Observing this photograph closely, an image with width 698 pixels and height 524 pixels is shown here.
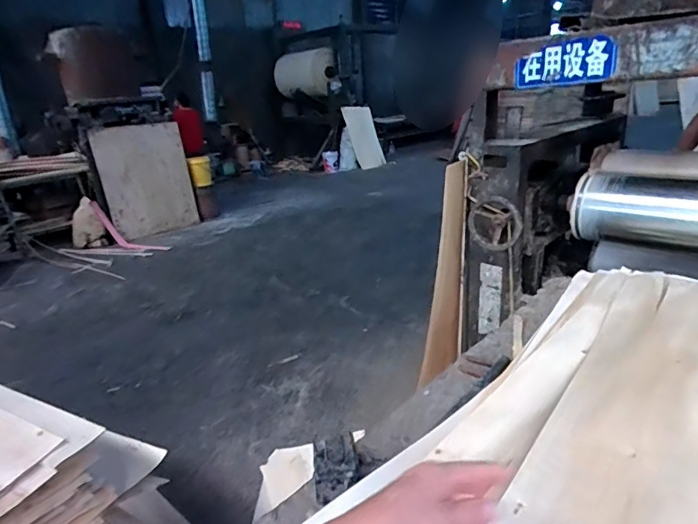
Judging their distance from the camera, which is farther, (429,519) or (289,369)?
(289,369)

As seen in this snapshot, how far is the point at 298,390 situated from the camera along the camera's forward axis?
2278mm

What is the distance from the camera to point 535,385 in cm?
79.7

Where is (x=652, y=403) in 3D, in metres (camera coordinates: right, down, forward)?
(0.441, 0.206, 0.662)

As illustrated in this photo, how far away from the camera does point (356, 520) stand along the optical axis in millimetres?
343

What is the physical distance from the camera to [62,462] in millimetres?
769

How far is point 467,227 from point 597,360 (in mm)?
644

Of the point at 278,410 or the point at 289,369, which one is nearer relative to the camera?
the point at 278,410

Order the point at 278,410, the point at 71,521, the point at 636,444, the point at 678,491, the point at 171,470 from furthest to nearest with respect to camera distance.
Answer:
the point at 278,410 > the point at 171,470 > the point at 71,521 > the point at 636,444 > the point at 678,491

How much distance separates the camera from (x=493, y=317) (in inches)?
58.09

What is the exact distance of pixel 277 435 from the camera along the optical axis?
1994 mm

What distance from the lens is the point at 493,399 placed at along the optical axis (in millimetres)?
783

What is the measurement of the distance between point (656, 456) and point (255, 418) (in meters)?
1.82

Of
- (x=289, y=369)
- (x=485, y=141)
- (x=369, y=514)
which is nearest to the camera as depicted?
(x=369, y=514)

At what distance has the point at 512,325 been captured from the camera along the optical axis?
1.19 metres

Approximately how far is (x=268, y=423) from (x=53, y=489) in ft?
4.53

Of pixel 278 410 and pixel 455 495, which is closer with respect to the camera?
pixel 455 495

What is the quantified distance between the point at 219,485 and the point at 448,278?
4.076 feet

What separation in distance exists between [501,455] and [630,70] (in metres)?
0.88

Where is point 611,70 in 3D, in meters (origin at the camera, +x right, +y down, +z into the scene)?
(0.597, -0.434, 1.037)

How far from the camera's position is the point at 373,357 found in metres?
2.47

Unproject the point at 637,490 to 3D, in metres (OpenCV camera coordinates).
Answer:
(0.334, 0.264, 0.527)

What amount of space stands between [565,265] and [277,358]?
1571 millimetres
